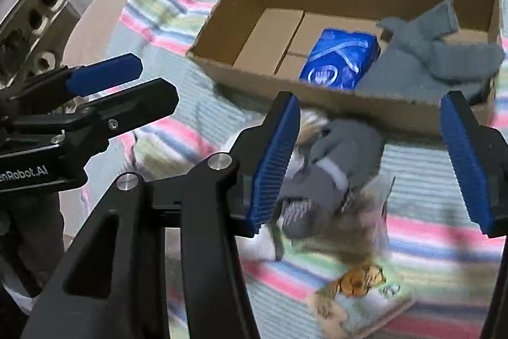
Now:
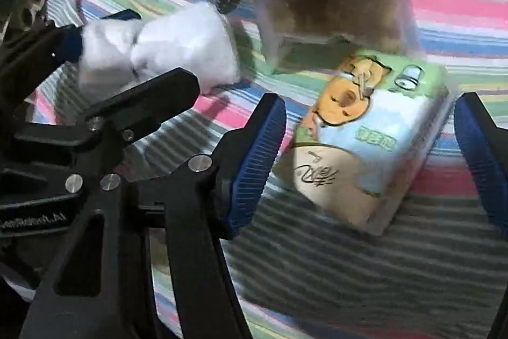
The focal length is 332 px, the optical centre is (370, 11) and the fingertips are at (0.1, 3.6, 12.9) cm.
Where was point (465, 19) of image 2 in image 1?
[417, 234]
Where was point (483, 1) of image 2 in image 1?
[430, 226]
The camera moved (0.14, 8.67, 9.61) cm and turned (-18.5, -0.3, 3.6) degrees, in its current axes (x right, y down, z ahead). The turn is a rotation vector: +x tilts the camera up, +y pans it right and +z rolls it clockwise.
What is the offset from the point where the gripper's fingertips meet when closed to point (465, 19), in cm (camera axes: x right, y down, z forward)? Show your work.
In image 1: (417, 234)
Lens distortion: too large to triangulate
Depth ≈ 14.5 cm
Right of the camera ≈ 4.3 cm
Down from the camera ≈ 0.4 cm
Offset = (right, down, depth) - fingertips = (4.3, 0.4, 14.5) - (0.1, 3.6, 12.9) = (4.2, -3.2, 1.6) cm
If I closed now, would that point be between the fingertips? no
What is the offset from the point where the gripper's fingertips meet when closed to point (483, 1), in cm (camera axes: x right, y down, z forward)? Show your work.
In image 1: (430, 226)
Lens distortion: too large to triangulate
Depth ≈ 14.4 cm
Right of the camera ≈ 5.1 cm
Down from the camera ≈ -0.4 cm
Offset = (right, down, depth) - fingertips = (5.1, -0.4, 14.4) - (0.1, 3.6, 12.9) = (5.0, -4.0, 1.5) cm
If I closed now, would that point be between the fingertips? no
